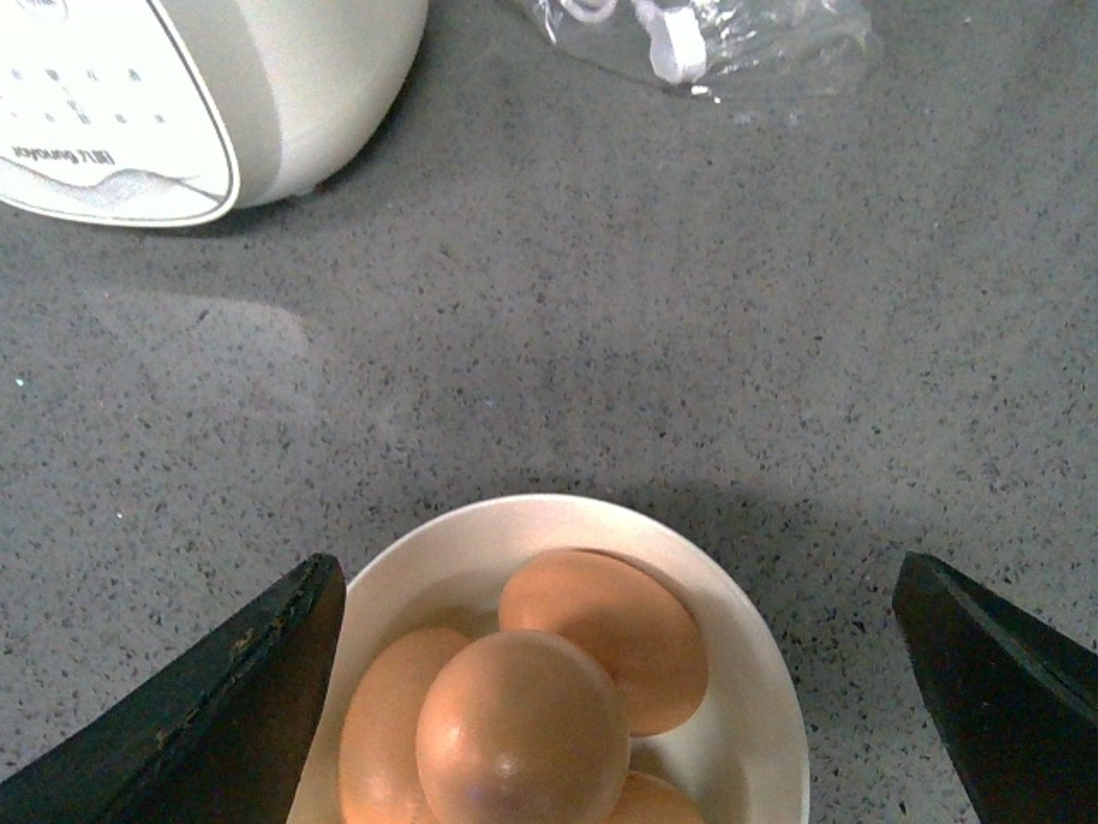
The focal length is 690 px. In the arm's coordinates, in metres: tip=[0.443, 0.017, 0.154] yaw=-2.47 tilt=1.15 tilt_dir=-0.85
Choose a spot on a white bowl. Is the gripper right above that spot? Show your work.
White bowl: pixel (755, 653)
Going straight down, the gripper lands at: (612, 661)
Offset right in the picture: about 0.032 m
Offset up in the picture: about 0.008 m
Picture right, in the arm's axes = (cos(yaw), sin(yaw)) = (cos(-2.47), sin(-2.47)) = (-0.783, -0.622)
Picture up, in the arm's axes = (-sin(yaw), cos(yaw)) = (0.622, -0.783)
Move = offset right * picture right + offset up * picture up = 0.032 * (-0.783, -0.622) + 0.008 * (0.622, -0.783) = (-0.020, -0.026) m
Target = tip + move = (0.443, 0.017) + (-0.020, -0.026) = (0.423, -0.009) m
Distance to move = sqrt((-0.020)^2 + (-0.026)^2) = 0.033 m
Lined up (within 0.02 m)? 0.033 >= 0.02, so no
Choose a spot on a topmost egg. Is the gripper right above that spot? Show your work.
Topmost egg: pixel (518, 730)
Going straight down, the gripper lands at: (612, 661)
Offset right in the picture: about -0.017 m
Offset up in the picture: about -0.016 m
Picture right, in the arm's axes = (cos(yaw), sin(yaw)) = (cos(-2.47), sin(-2.47)) = (-0.783, -0.622)
Picture up, in the arm's axes = (-sin(yaw), cos(yaw)) = (0.622, -0.783)
Move = offset right * picture right + offset up * picture up = -0.017 * (-0.783, -0.622) + (-0.016) * (0.622, -0.783) = (0.003, 0.023) m
Target = tip + move = (0.443, 0.017) + (0.003, 0.023) = (0.446, 0.040) m
Distance to move = sqrt(0.003^2 + 0.023^2) = 0.023 m
Lined up (within 0.02 m)? 0.023 >= 0.02, so no
